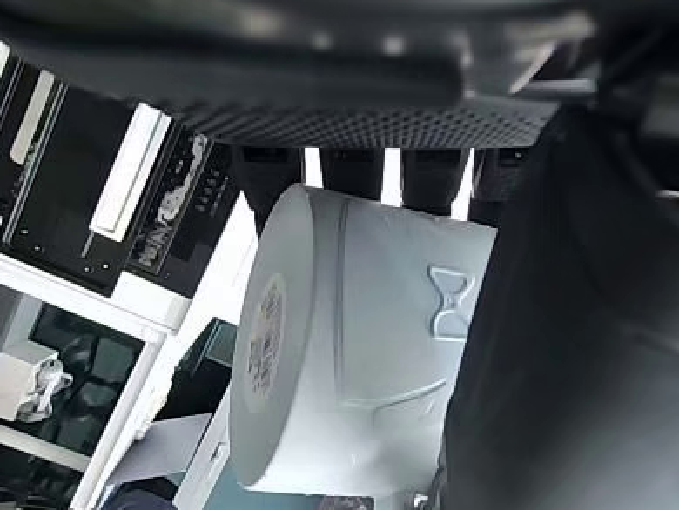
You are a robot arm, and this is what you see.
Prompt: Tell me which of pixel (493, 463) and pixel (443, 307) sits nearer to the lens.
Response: pixel (493, 463)

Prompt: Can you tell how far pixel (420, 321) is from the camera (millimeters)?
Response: 96 mm

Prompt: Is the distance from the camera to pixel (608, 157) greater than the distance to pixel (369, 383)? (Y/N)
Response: N

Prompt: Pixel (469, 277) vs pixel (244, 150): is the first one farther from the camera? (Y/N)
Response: N

